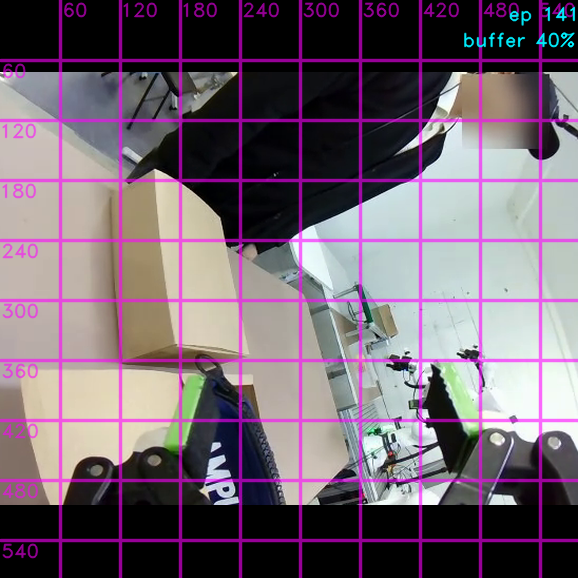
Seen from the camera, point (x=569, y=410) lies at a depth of 2647 millimeters.
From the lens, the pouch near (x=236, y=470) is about 417 millimeters away.
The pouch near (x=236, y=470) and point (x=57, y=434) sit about 248 millimeters from each other.
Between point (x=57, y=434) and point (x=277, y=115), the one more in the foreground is point (x=57, y=434).
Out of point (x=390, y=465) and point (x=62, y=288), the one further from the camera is point (x=390, y=465).
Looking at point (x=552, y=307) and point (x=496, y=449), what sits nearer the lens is point (x=496, y=449).
